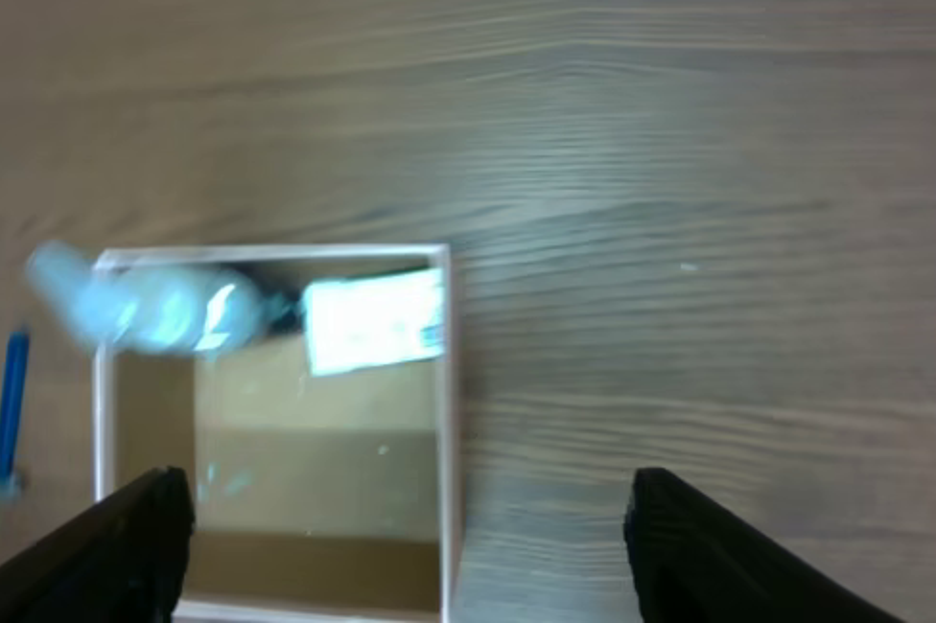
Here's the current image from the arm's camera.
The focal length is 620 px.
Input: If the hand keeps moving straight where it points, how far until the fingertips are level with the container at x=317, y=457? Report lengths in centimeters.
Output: 25.3
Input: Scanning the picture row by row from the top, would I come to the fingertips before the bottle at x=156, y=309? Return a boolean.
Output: False
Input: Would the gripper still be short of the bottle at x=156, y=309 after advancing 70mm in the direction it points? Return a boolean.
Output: True
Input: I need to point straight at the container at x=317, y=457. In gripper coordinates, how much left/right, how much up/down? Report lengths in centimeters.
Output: left by 5.6; down by 21.0
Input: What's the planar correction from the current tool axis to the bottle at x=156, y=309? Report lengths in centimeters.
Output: left by 11.4; down by 6.3
